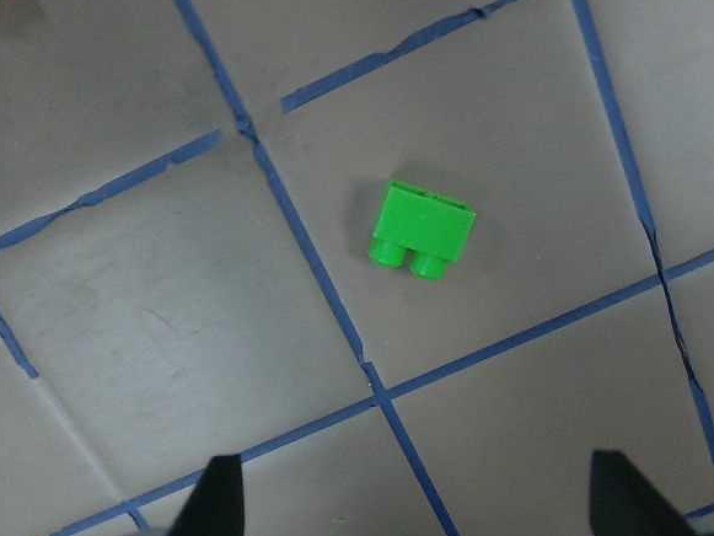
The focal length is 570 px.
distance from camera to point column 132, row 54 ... 15.2 inches
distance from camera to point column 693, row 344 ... 18.1 inches
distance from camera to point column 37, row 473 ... 19.2 inches
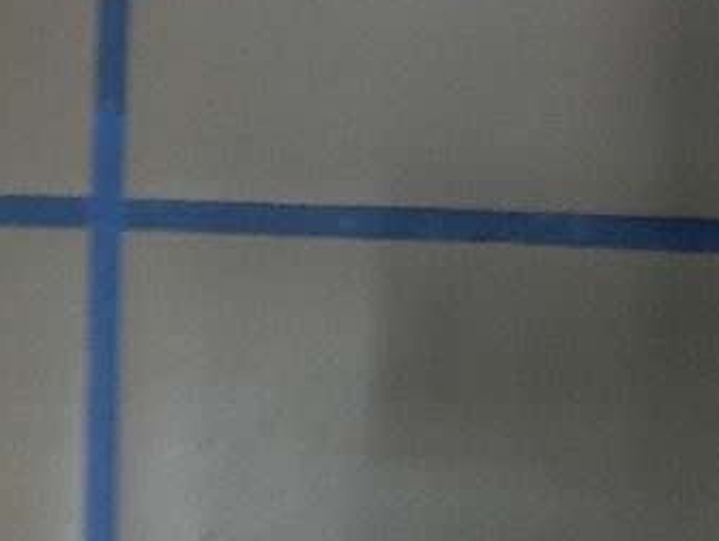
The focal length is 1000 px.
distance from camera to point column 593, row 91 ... 11.6 inches
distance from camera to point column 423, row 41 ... 11.9 inches
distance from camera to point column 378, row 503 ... 11.6 inches
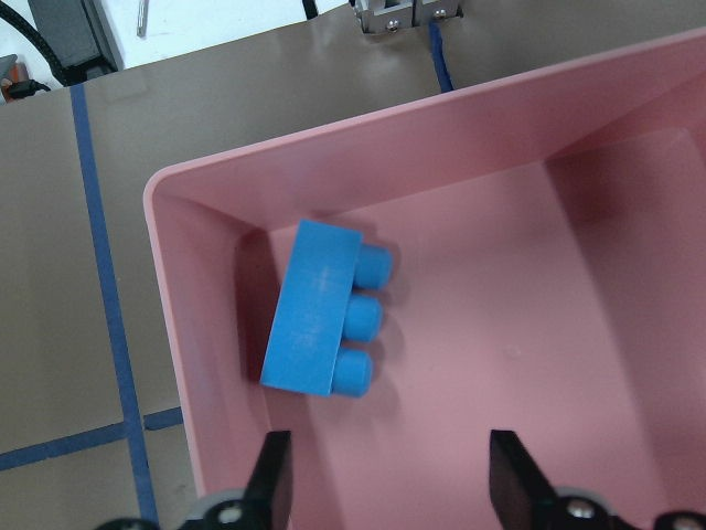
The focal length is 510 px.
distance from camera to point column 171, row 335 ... 8.4 inches
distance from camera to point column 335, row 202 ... 12.2 inches
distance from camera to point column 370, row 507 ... 11.7 inches
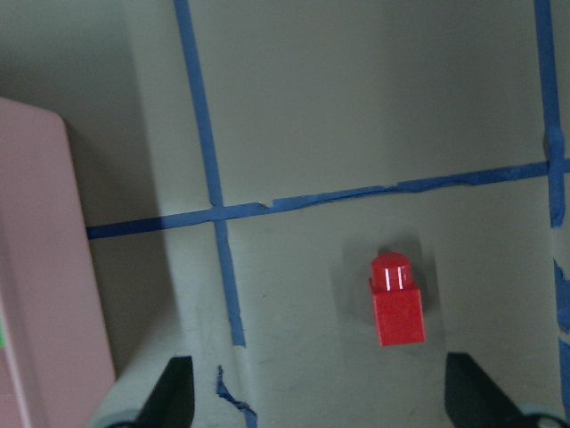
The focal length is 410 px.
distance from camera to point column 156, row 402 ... 4.5 inches
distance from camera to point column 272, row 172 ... 11.6 inches
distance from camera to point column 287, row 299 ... 12.1 inches
